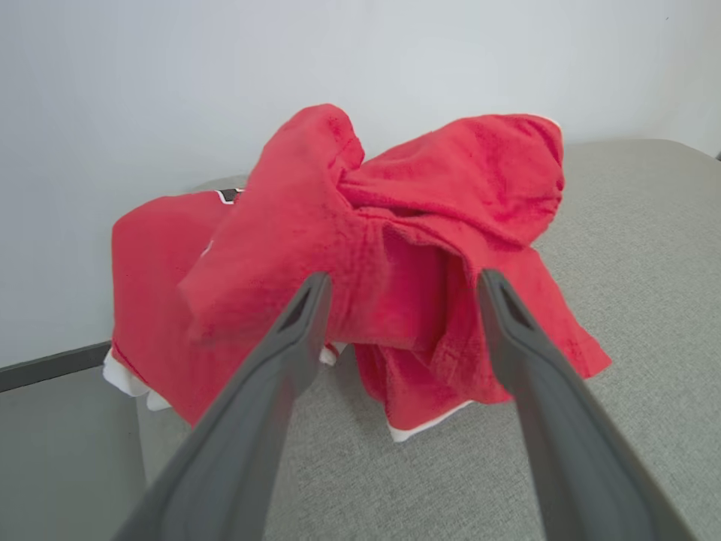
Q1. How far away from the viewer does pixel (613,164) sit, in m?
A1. 0.48 metres.

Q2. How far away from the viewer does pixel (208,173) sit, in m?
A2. 0.43 metres.

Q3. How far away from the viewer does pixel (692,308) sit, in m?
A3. 0.33 metres.

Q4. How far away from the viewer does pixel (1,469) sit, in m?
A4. 0.45 metres.

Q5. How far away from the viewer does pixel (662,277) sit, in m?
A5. 0.35 metres.

